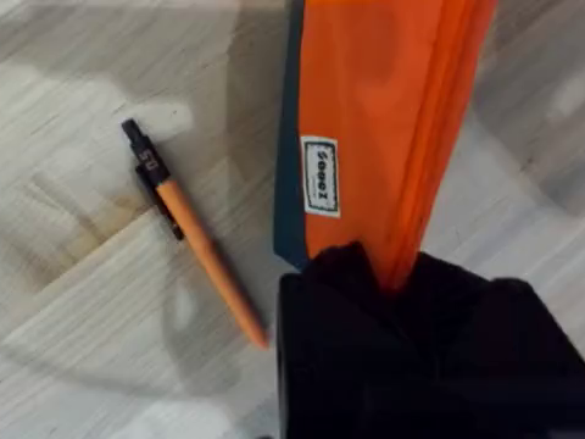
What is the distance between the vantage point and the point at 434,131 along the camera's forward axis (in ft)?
0.529

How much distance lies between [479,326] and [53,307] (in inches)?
7.82

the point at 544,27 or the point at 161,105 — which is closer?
the point at 161,105

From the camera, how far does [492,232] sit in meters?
0.297

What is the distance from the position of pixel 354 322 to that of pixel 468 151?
7.00 inches

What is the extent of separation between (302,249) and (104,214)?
0.337 feet

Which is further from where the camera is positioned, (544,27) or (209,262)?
(544,27)

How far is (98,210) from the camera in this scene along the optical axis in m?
0.218

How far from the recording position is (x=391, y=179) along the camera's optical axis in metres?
0.169

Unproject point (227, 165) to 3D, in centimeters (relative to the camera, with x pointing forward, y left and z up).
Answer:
(23.3, 3.5, 2.9)

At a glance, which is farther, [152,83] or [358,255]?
[152,83]

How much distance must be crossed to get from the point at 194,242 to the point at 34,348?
0.099m

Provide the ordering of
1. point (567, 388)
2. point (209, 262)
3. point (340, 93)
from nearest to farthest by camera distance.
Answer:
point (567, 388) → point (340, 93) → point (209, 262)

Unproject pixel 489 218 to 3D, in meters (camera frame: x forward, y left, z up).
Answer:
(0.293, -0.127, 0.000)

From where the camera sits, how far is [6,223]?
0.678 feet

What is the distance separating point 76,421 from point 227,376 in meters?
0.086

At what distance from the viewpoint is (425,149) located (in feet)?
0.536

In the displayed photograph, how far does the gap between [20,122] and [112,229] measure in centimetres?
6.5

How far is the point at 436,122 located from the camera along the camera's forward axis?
160 mm

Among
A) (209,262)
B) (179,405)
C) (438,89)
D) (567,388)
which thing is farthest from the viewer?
(179,405)

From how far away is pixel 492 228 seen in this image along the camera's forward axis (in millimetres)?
296

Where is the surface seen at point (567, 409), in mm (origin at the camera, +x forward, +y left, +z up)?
(99, -60, -41)

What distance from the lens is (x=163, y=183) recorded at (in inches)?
8.52
